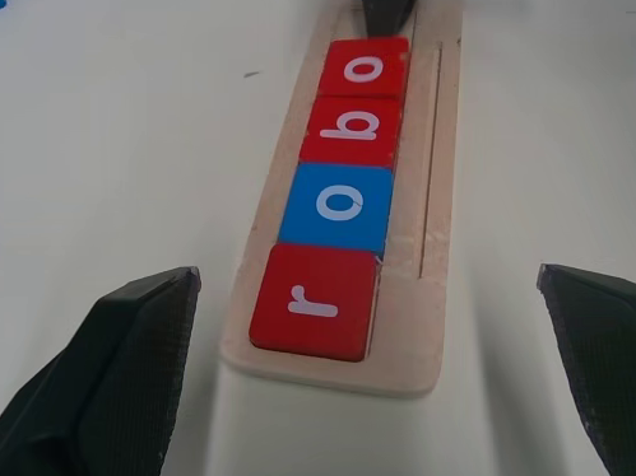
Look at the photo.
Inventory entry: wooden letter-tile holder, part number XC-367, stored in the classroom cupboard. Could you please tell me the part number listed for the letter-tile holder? The listed part number is XC-367.
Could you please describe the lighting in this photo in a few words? Soft and slightly dim
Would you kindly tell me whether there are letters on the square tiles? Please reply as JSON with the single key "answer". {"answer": "yes"}
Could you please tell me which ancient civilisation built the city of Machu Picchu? Machu Picchu was built by the Inca.
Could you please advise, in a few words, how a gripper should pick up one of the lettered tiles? Grip opposite edges gently, lift straight up
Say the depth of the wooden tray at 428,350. 13.0 cm
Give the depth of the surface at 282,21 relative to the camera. 22.6 cm
